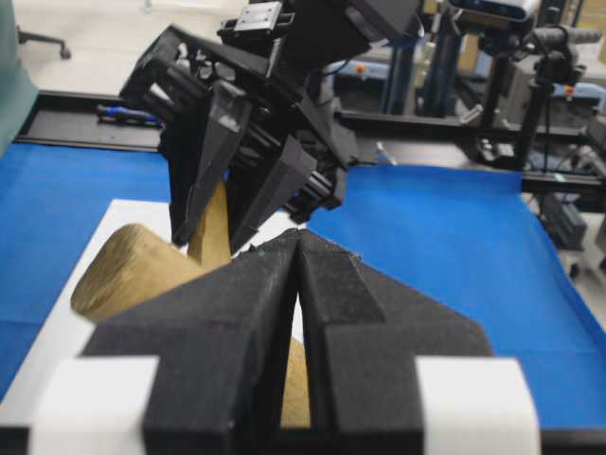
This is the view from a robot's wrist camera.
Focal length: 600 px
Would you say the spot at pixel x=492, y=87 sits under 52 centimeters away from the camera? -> No
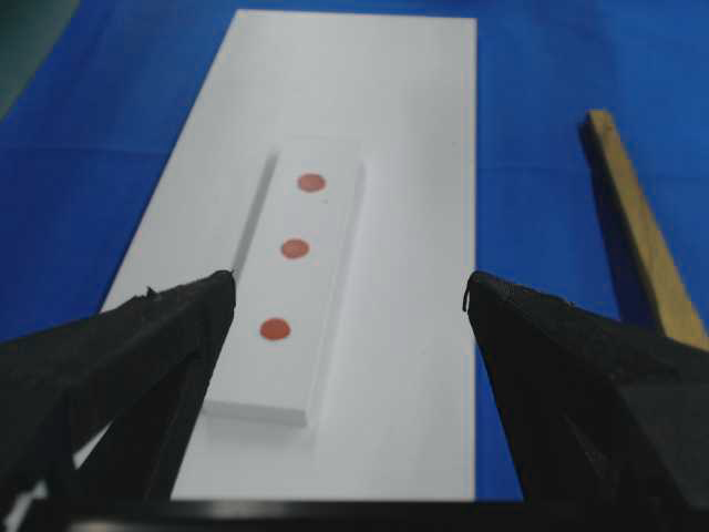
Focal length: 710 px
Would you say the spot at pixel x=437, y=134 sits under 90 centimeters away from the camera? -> Yes
